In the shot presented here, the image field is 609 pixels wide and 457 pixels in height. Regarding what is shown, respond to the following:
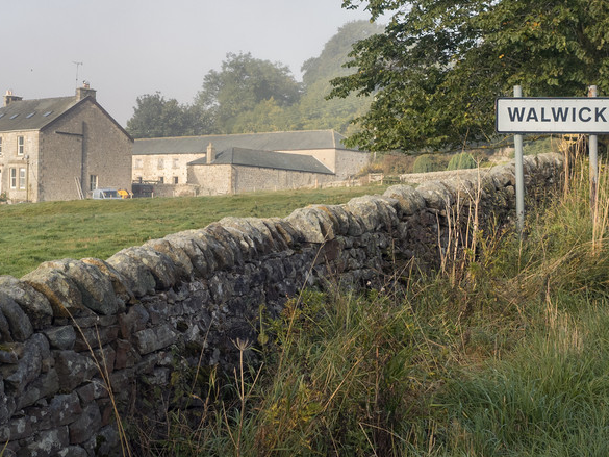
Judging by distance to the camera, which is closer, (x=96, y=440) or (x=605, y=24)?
(x=96, y=440)

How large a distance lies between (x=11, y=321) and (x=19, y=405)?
1.24ft

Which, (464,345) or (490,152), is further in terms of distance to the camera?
(490,152)

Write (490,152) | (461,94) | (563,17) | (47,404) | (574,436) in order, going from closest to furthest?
(47,404) → (574,436) → (563,17) → (461,94) → (490,152)

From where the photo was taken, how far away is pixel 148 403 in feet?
14.4

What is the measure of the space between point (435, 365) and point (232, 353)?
4.54 ft

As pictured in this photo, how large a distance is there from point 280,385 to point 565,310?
12.3ft

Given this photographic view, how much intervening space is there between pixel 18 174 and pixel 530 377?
60.0m

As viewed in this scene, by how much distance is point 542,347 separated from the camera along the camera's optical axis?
232 inches

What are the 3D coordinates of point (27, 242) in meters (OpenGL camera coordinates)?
(-5.49, -0.27, -15.89)

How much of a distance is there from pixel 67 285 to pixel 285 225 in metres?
2.54

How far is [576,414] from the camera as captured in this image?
16.9 ft

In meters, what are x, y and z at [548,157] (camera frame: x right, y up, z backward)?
(4.53, 1.31, -15.54)

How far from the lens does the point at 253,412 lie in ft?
15.6

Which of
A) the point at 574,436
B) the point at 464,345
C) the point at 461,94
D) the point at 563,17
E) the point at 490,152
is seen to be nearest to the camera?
the point at 574,436

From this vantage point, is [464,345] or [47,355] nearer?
[47,355]

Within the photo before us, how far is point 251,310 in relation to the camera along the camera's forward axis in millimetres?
5533

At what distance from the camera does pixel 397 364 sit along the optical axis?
16.4 ft

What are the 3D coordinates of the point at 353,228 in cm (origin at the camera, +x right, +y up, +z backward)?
(42, 0, -709)

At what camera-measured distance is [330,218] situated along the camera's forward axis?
6722 mm

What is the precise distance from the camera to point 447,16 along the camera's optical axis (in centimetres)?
1861

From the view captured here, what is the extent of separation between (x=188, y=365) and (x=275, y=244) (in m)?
1.48

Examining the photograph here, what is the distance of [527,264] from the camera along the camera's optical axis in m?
8.20
